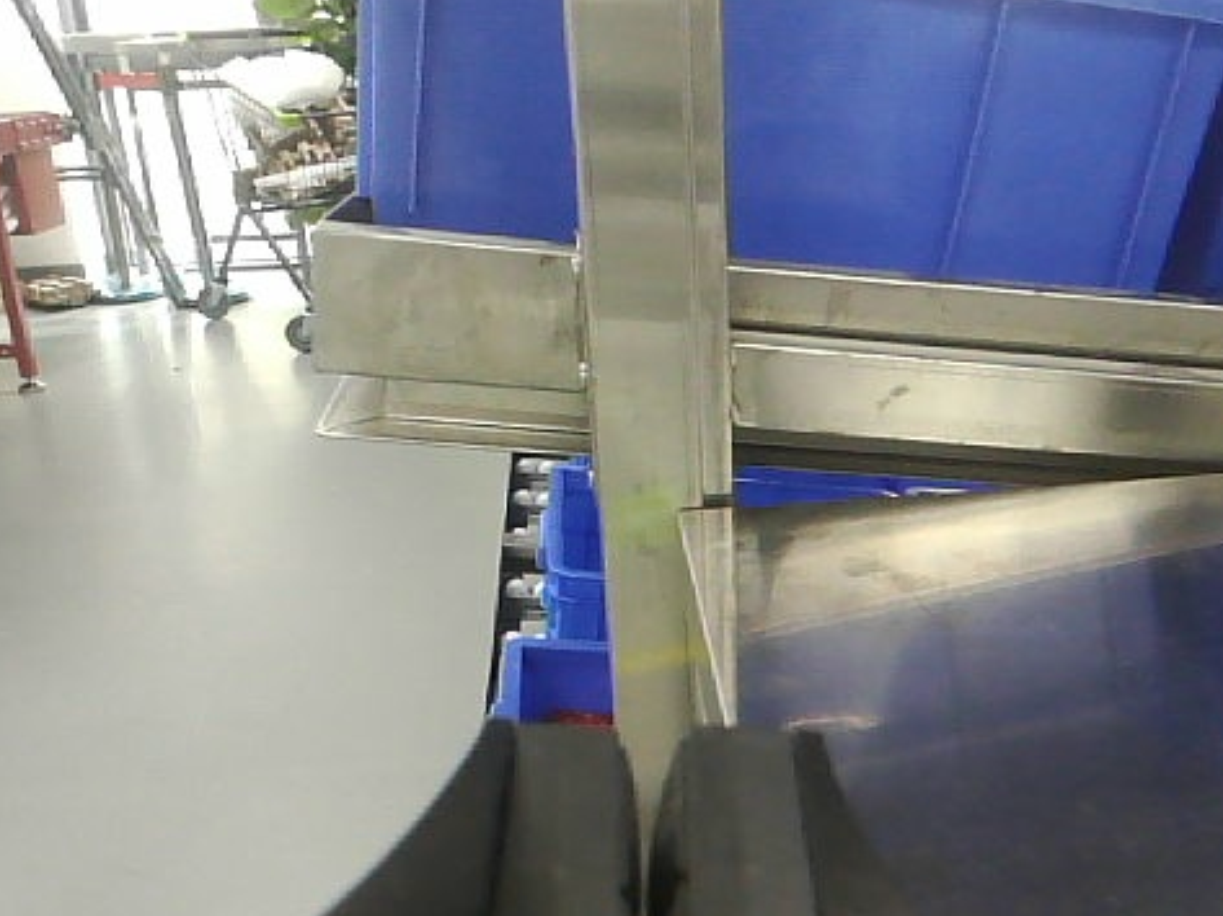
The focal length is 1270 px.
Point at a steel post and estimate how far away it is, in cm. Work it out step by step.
Pixel: (655, 309)
Edge pixels: (593, 409), (727, 404)
Size in the image = √((727 − 593)² + (409 − 404)²) = 134 px
Physical size ≈ 6.0 cm
Distance = focal length × physical size / size in the image = 1270 × 6.0 / 134 = 56.9 cm
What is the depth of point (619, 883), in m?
0.094
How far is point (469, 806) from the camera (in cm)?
10.1
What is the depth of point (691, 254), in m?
0.540
